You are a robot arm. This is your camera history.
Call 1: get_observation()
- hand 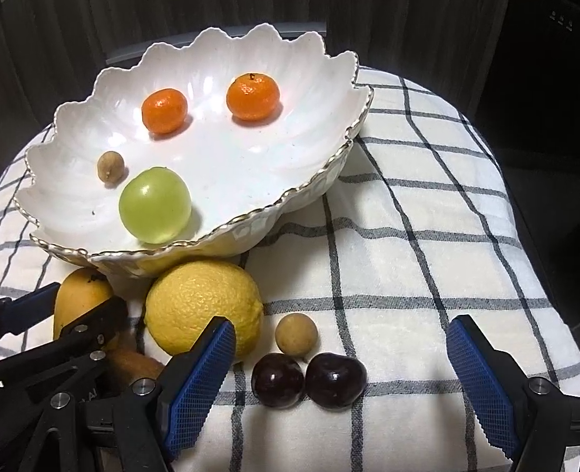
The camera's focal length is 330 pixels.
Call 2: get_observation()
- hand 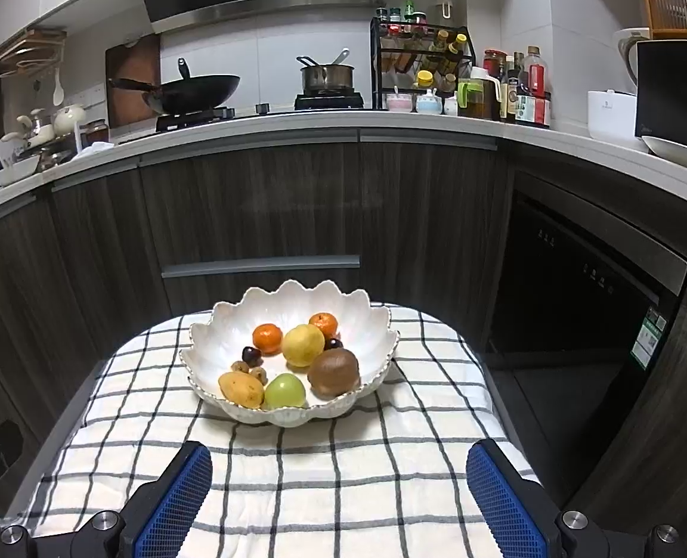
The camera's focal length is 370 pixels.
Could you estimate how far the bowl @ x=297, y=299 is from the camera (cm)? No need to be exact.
around 59 cm
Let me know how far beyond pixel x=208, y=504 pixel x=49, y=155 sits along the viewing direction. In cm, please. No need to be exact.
around 80 cm
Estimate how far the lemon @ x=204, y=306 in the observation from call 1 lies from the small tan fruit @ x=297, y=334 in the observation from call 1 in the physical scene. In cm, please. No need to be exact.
around 5 cm
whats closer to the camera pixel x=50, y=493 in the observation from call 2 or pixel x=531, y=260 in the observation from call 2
pixel x=50, y=493 in the observation from call 2
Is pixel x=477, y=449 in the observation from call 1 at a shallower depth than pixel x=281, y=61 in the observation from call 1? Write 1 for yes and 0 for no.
1
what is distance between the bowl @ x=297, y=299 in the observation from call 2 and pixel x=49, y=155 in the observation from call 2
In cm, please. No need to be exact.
around 137 cm
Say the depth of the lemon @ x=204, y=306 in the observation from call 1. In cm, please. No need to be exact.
around 14 cm
